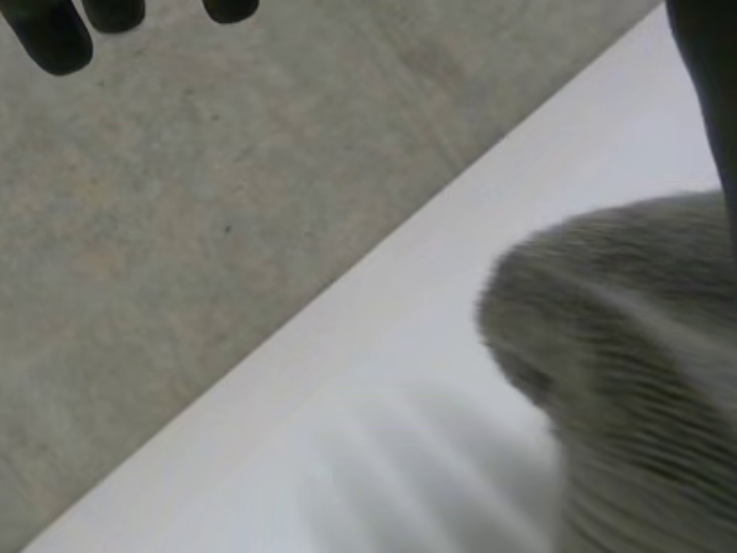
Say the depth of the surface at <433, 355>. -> I'd estimate 42.4 cm.
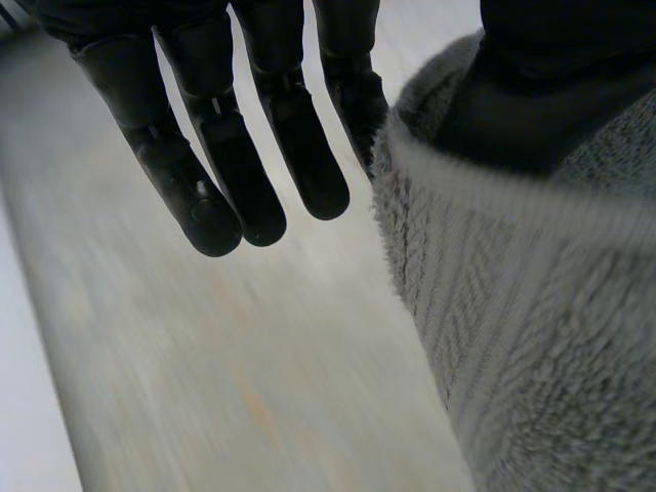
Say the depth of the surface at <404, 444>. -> I'd estimate 44.5 cm.
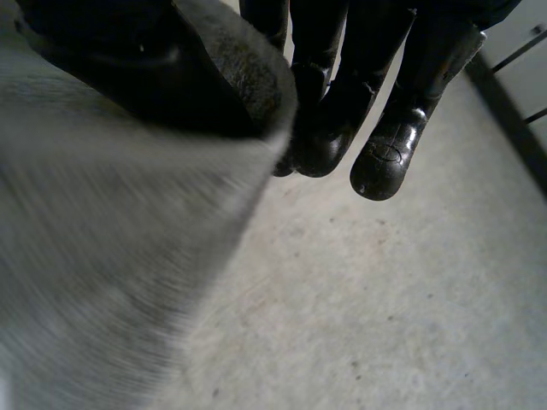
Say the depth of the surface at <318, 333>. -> I'd estimate 48.6 cm.
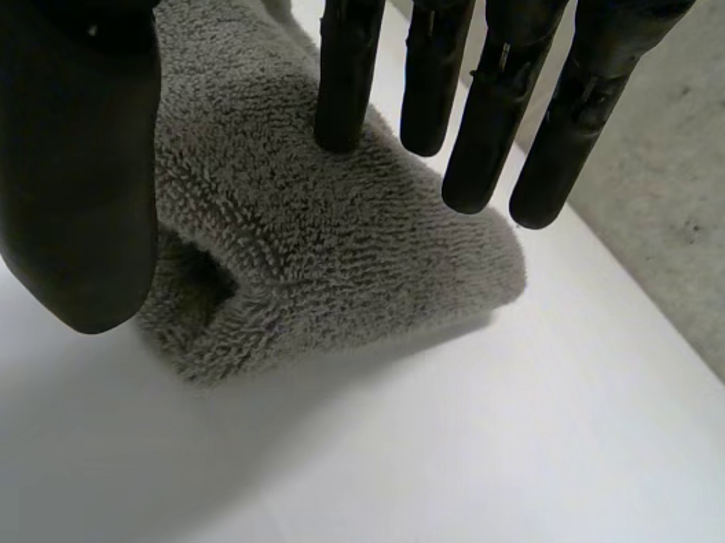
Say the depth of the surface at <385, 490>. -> I'd estimate 18.6 cm.
